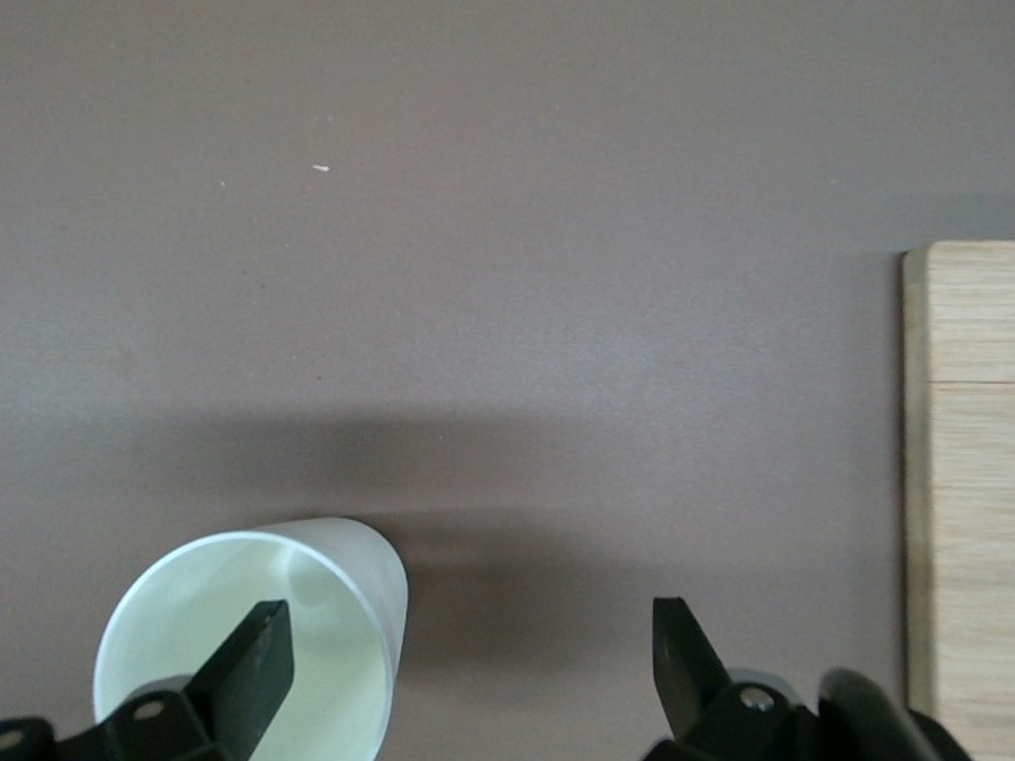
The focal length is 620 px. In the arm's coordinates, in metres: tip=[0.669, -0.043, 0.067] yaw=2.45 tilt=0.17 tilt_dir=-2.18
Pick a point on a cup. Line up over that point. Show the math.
Cup: pixel (333, 688)
Where the gripper would land: (483, 550)
Error right in the picture ≈ -0.052 m
Error up in the picture ≈ -0.043 m
Picture right, in the arm's axes = (cos(yaw), sin(yaw)) = (cos(2.45), sin(2.45)) = (-0.770, 0.638)
Picture up, in the arm's axes = (-sin(yaw), cos(yaw)) = (-0.638, -0.770)
Move = error right × picture right + error up × picture up = -0.052 × (-0.770, 0.638) + (-0.043) × (-0.638, -0.770) = (0.067, 0.000) m
New position = tip + move = (0.669, -0.043) + (0.067, 0.000) = (0.736, -0.043) m
Distance to move = √(0.067² + 0.000²) = 0.067 m
Lined up before moving (within 0.02 m)? 0.067 ≥ 0.02, so no
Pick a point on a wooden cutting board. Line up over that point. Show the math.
Wooden cutting board: pixel (960, 284)
Where the gripper would land: (483, 550)
Error right in the picture ≈ 0.176 m
Error up in the picture ≈ 0.096 m
Picture right, in the arm's axes = (cos(yaw), sin(yaw)) = (cos(2.45), sin(2.45)) = (-0.770, 0.638)
Picture up, in the arm's axes = (-sin(yaw), cos(yaw)) = (-0.638, -0.770)
Move = error right × picture right + error up × picture up = 0.176 × (-0.770, 0.638) + 0.096 × (-0.638, -0.770) = (-0.197, 0.038) m
New position = tip + move = (0.669, -0.043) + (-0.197, 0.038) = (0.472, -0.005) m
Distance to move = √((-0.197)² + 0.038²) = 0.201 m
Lined up before moving (within 0.02 m)? 0.201 ≥ 0.02, so no
